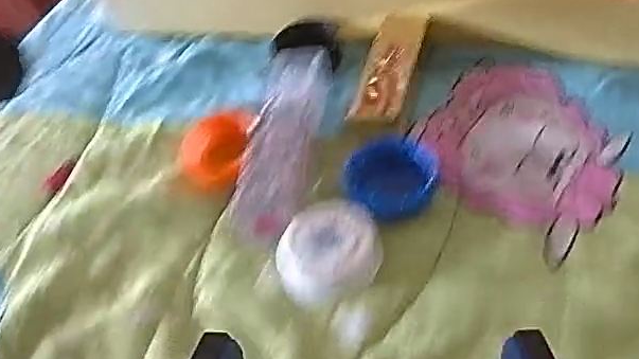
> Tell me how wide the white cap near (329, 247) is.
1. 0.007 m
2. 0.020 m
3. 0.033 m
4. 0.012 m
3
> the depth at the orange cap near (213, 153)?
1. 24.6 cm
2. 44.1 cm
1
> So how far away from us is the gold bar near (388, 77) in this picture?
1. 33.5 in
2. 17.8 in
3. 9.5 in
3
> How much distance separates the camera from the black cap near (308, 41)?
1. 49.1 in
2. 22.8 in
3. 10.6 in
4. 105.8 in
3
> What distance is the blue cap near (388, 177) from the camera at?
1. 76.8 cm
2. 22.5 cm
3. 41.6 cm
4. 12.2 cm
2
